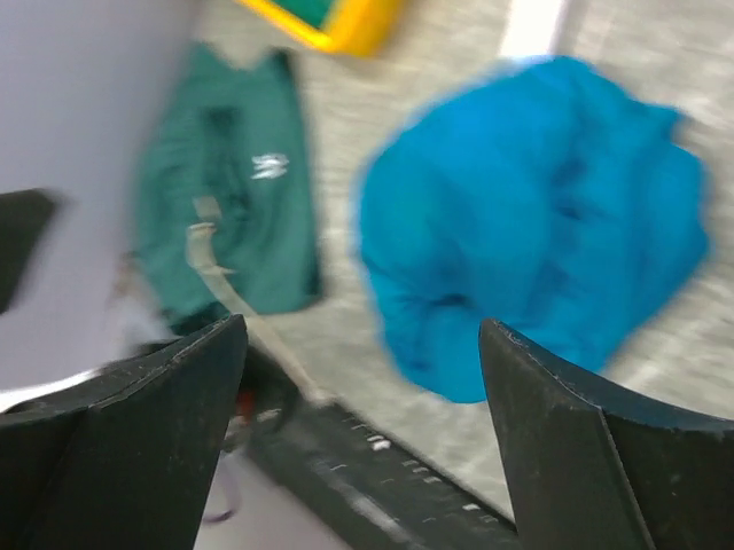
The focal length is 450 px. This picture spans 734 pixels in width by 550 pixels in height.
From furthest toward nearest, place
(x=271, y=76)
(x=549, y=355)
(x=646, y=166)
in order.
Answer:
(x=271, y=76)
(x=646, y=166)
(x=549, y=355)

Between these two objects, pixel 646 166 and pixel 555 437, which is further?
pixel 646 166

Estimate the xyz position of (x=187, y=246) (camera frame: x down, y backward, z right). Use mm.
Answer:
(-32, -557, -234)

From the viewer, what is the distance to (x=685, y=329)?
295mm

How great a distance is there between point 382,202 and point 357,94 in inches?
6.79

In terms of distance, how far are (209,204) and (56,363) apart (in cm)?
40.4

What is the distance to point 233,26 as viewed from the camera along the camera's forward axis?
0.576m

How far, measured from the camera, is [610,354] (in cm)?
30.1

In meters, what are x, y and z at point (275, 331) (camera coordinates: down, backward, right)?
(0.067, -0.510, -0.114)

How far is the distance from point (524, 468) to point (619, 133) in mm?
252

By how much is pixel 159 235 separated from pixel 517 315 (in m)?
0.494

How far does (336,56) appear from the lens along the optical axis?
0.474 meters

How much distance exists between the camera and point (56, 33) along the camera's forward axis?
1.749 ft

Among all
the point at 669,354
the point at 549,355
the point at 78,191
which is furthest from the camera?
the point at 78,191

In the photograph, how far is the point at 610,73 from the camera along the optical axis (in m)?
0.325

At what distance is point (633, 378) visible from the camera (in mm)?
311

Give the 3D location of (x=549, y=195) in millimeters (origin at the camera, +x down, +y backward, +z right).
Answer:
(-49, -282, 109)

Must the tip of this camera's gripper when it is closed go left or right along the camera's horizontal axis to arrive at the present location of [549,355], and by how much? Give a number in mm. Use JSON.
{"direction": "right", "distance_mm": 47}

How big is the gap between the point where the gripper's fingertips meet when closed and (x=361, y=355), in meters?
0.300

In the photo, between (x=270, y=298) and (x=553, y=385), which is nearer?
(x=553, y=385)

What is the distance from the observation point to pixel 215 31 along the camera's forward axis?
0.597 metres

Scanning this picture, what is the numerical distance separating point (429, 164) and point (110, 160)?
0.518m

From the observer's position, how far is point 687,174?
0.275 metres

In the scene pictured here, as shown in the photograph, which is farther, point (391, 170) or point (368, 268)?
point (368, 268)

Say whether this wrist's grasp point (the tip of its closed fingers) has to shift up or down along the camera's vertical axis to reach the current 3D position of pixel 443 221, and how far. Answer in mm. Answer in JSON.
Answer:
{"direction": "up", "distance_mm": 55}

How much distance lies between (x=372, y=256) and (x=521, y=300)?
0.405ft

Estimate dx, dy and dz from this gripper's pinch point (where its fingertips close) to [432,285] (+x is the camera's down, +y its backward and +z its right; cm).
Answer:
(-0.9, -18.5, 4.7)
